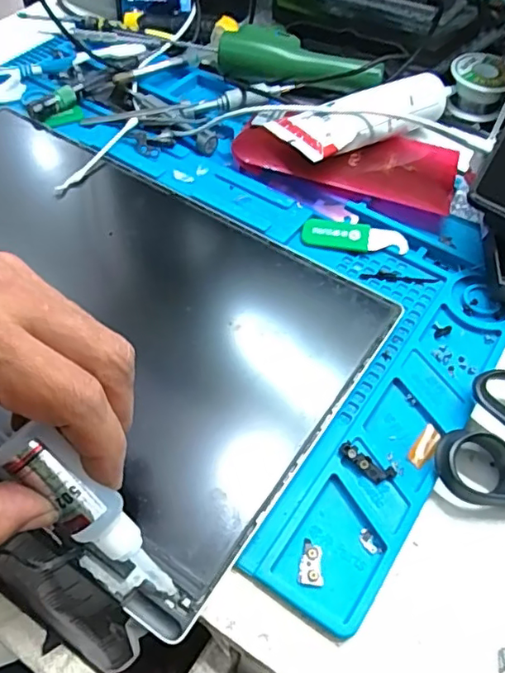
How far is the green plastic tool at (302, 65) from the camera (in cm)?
45.9
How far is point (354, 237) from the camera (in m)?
0.384
